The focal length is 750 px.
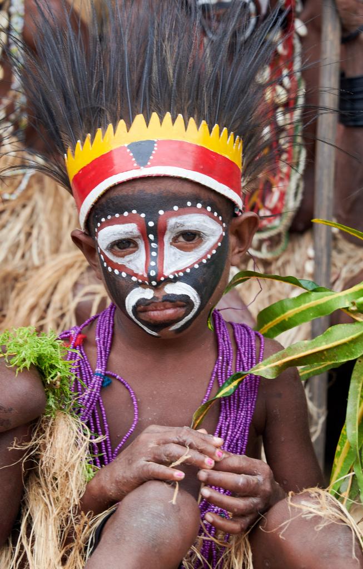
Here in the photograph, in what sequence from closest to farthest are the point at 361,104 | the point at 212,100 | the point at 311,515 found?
the point at 311,515
the point at 212,100
the point at 361,104

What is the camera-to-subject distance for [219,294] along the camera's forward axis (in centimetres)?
216

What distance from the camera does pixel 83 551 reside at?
1897 mm

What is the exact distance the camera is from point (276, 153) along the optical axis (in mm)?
2395

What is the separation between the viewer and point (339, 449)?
2082 millimetres

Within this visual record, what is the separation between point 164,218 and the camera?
1998 mm

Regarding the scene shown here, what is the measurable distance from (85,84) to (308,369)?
1082 millimetres

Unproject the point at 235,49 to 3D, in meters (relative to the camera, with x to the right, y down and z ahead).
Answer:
(0.16, -0.70, 2.22)

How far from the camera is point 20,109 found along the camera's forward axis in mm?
2375

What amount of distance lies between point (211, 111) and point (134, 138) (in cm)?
24

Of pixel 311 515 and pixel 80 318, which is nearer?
pixel 311 515

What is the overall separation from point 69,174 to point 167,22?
0.52 meters

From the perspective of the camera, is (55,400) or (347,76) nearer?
(55,400)

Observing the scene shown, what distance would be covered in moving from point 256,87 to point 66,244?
1851 mm

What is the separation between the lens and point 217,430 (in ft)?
7.09

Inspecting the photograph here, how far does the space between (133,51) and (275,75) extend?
0.80m

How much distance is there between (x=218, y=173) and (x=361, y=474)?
0.90m

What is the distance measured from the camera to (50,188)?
12.7 feet

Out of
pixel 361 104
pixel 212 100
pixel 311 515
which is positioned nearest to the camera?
pixel 311 515

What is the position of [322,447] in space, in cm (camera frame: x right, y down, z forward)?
(61, 70, 321)

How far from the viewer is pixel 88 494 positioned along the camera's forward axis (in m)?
1.94

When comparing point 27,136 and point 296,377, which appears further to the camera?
point 27,136

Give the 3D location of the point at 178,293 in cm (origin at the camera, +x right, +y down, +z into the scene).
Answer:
(-1, 2, 202)
